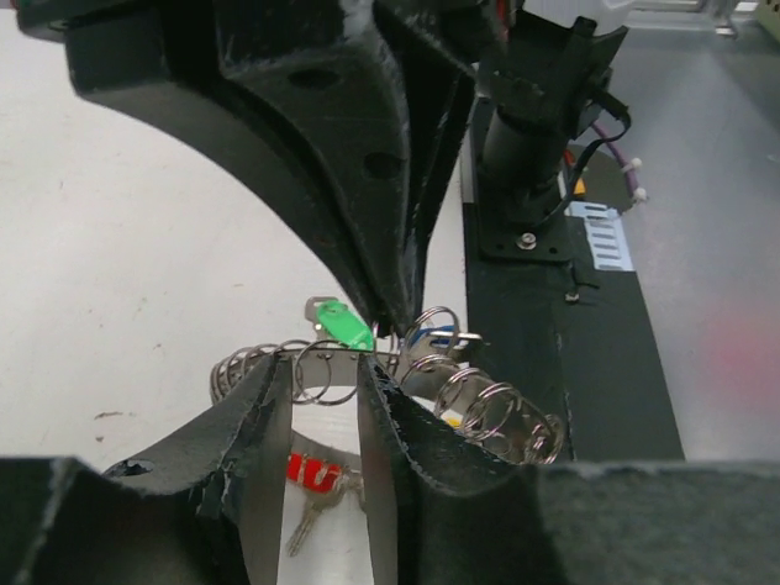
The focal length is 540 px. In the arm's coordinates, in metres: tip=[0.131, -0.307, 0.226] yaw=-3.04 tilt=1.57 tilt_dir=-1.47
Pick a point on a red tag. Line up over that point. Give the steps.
Red tag: pixel (315, 474)
Spot straight below the gripper: (323, 366)
Error right in the picture ≈ -0.018 m
Error up in the picture ≈ 0.043 m (measured in the arm's xy plane; from this camera angle, the point appears below the landing spot)
Picture right, in the arm's axes = (cos(yaw), sin(yaw)) = (cos(-3.04), sin(-3.04)) = (-0.995, -0.101)
Picture up, in the arm's axes = (-sin(yaw), cos(yaw)) = (0.101, -0.995)
Move = error right × picture right + error up × picture up = -0.018 × (-0.995, -0.101) + 0.043 × (0.101, -0.995) = (0.022, -0.041) m
Goal = tip + move = (0.131, -0.307) + (0.022, -0.041) = (0.153, -0.348) m
Length of the move = √(0.022² + (-0.041)²) = 0.047 m
Lined up before moving (within 0.02 m)? 0.047 ≥ 0.02, so no
